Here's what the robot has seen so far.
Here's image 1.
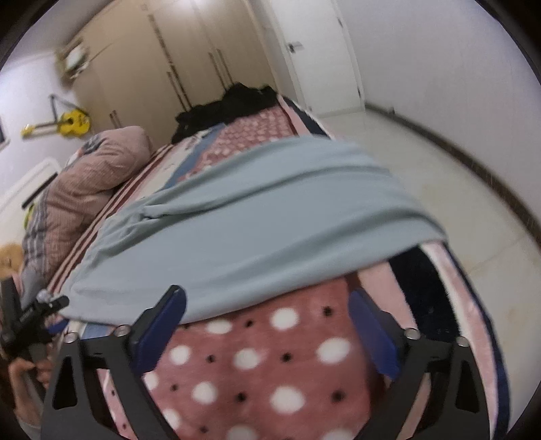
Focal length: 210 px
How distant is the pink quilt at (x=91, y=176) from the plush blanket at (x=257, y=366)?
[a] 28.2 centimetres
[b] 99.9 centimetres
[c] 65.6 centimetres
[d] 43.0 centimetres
b
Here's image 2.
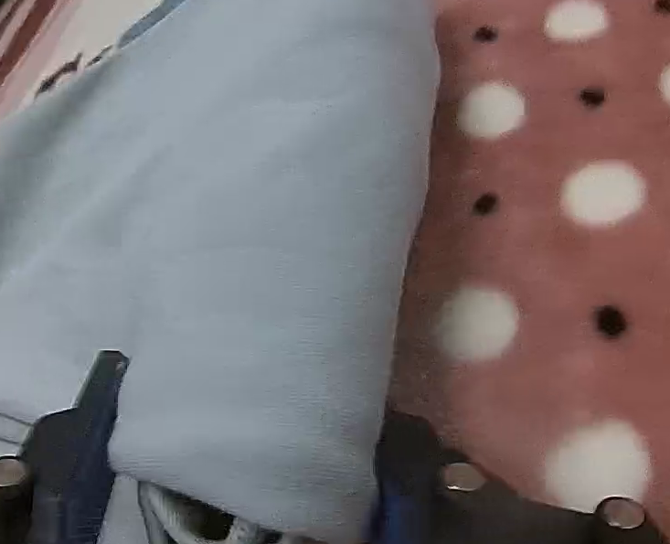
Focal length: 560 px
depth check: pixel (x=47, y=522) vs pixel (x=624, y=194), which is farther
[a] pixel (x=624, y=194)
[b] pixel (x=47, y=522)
a
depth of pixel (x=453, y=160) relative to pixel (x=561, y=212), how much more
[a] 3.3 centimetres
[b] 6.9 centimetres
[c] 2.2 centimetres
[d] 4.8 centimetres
c
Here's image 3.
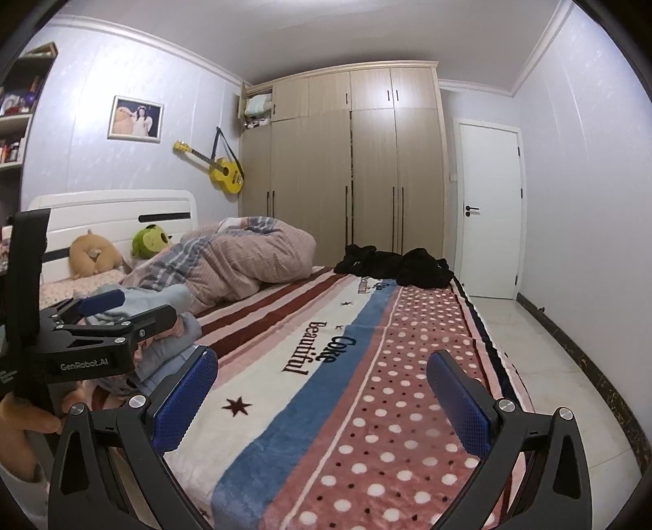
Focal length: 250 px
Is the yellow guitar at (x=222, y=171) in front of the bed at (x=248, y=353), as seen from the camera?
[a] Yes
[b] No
b
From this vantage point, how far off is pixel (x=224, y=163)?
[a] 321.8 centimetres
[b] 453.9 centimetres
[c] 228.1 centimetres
c
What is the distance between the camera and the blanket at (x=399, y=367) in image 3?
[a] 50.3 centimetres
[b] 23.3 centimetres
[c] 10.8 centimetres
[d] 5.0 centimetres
a
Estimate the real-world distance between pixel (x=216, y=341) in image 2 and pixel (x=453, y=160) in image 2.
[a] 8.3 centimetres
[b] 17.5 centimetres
a
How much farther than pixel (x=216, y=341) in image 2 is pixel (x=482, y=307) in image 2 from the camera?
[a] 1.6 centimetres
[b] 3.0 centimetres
b
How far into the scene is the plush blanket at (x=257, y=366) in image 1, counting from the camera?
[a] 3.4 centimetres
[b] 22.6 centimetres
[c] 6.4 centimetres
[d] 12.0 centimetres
d
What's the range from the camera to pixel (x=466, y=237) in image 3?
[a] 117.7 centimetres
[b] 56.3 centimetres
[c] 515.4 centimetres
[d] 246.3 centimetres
d
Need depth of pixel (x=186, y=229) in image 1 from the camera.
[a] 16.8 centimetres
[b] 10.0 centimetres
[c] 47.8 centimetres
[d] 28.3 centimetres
d
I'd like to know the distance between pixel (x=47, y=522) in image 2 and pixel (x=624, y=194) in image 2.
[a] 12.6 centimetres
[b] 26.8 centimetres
a
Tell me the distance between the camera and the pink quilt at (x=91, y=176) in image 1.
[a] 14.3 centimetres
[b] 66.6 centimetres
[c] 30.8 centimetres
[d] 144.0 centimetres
b
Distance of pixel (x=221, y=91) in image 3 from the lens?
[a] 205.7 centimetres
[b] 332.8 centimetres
a
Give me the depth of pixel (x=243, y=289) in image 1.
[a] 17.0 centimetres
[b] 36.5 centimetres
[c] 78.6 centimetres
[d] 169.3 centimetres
a
